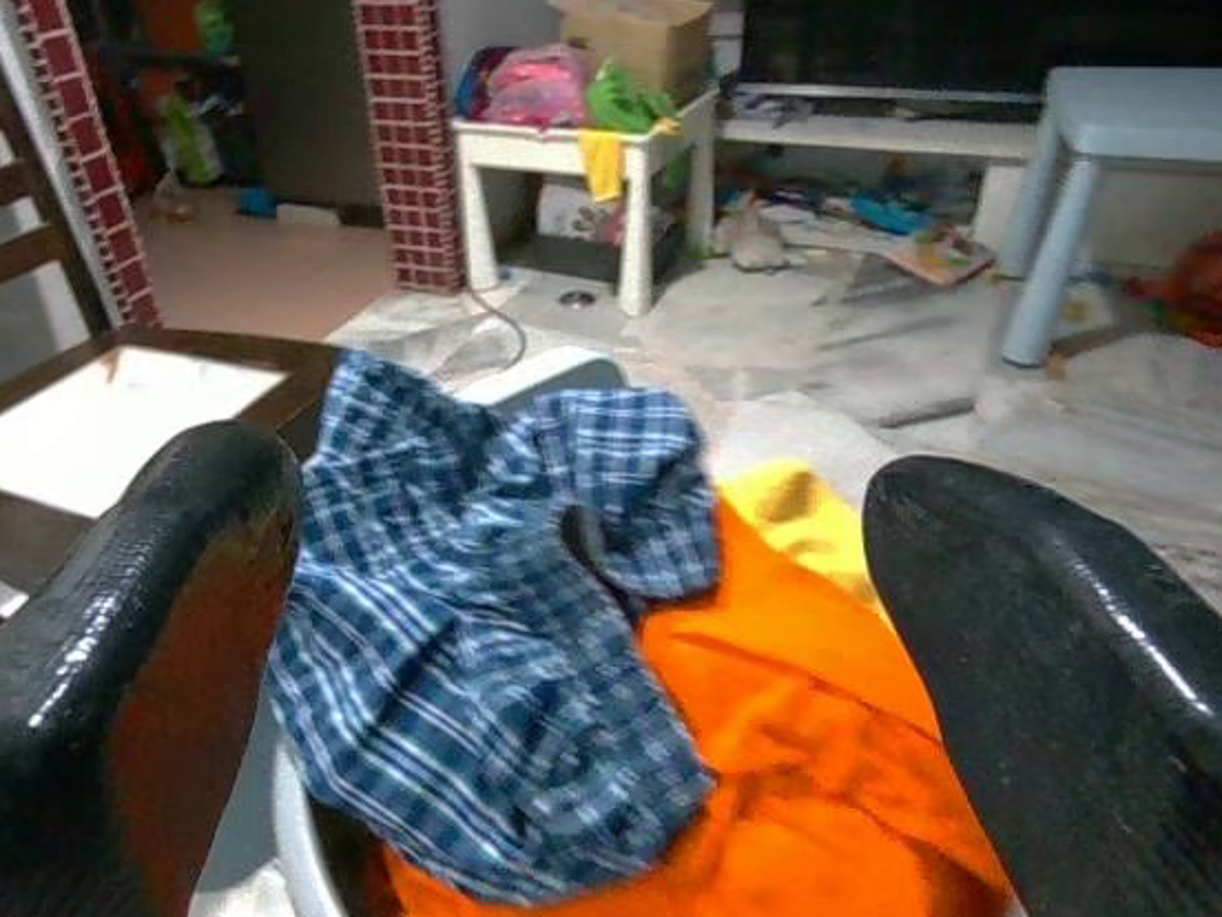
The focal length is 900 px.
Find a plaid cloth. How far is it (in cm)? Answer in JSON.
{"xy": [468, 703], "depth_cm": 36.8}
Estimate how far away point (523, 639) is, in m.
0.382
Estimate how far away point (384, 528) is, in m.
0.460
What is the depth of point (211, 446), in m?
0.086
